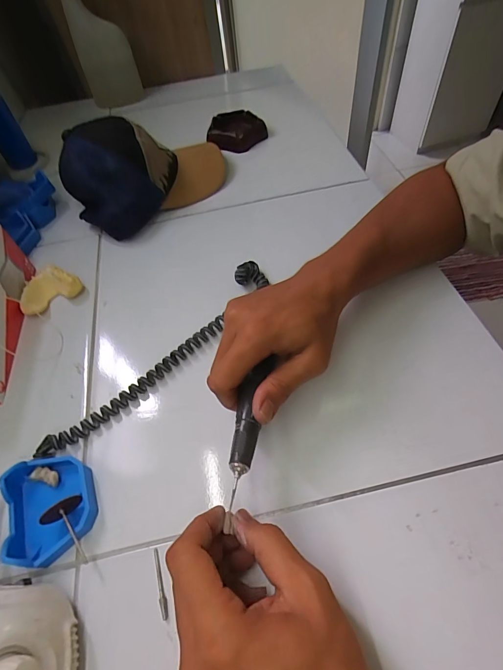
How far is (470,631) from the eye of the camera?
224 millimetres

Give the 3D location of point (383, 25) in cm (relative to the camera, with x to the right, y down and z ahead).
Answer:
(37.9, -89.0, 100.8)

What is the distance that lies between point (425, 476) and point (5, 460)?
1.204 ft

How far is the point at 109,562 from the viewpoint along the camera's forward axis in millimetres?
263

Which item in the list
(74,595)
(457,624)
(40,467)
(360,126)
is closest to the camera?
(457,624)

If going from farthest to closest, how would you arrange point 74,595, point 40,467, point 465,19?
point 465,19 → point 40,467 → point 74,595

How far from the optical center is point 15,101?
769mm

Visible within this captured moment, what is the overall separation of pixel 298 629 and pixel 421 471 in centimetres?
15.7

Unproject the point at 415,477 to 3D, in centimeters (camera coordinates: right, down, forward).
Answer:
(13.0, 11.3, 28.0)

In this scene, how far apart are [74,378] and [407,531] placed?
13.03 inches

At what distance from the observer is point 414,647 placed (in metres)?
0.223

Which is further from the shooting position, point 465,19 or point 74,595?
point 465,19

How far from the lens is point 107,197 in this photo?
0.466m

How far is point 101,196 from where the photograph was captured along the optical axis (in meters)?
0.466

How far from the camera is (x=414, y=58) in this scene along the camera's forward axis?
78.90 inches

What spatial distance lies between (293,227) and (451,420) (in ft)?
1.169

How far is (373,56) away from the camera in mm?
1078

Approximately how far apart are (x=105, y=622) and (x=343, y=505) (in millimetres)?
187

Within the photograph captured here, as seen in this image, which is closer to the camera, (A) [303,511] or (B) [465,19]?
(A) [303,511]

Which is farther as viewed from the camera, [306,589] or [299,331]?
[299,331]

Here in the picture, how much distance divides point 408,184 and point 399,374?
222mm

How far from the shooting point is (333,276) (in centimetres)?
30.5

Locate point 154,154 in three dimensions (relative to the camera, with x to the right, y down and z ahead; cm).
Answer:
(-13.2, -24.7, 48.0)
